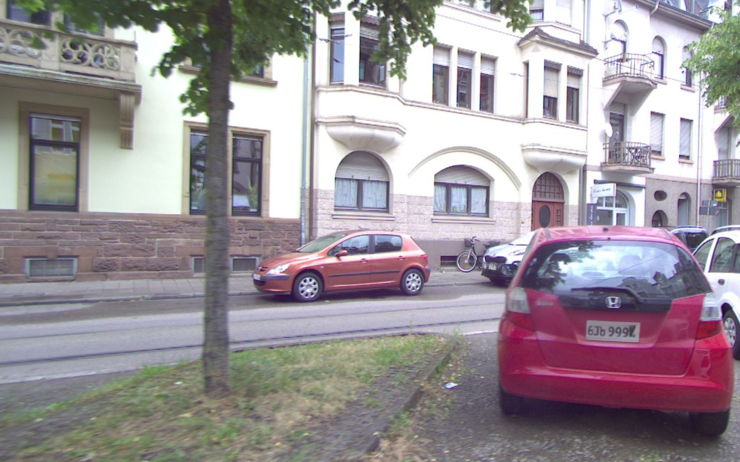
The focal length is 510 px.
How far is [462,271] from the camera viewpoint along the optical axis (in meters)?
16.0

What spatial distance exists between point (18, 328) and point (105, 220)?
20.1 feet

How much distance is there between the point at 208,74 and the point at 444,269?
13.5 meters

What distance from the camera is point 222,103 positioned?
3.71 metres

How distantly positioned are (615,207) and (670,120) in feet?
15.2

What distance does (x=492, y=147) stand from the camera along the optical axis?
706 inches

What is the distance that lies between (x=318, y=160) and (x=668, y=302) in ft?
41.8

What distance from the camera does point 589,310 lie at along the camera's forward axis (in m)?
3.44

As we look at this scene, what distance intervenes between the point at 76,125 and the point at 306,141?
5.68m

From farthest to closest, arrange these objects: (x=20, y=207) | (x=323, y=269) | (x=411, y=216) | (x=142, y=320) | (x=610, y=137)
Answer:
(x=610, y=137), (x=411, y=216), (x=20, y=207), (x=323, y=269), (x=142, y=320)

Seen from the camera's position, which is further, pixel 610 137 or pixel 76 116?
pixel 610 137

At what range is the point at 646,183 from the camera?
22.0 metres

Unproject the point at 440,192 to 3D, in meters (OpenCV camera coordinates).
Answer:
(2.53, -1.34, 17.83)

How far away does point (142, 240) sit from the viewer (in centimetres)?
1339

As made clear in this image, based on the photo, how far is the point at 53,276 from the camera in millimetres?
12529

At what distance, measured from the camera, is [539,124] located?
1818 centimetres

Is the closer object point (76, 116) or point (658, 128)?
point (76, 116)

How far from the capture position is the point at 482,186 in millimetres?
18624

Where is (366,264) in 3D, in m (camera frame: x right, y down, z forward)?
(-0.06, 0.73, 11.44)

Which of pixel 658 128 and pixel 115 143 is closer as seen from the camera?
pixel 115 143

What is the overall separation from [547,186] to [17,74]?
16701mm

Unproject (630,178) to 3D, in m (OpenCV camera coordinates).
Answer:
(11.48, -2.24, 21.27)

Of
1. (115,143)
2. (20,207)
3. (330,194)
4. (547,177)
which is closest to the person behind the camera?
(20,207)
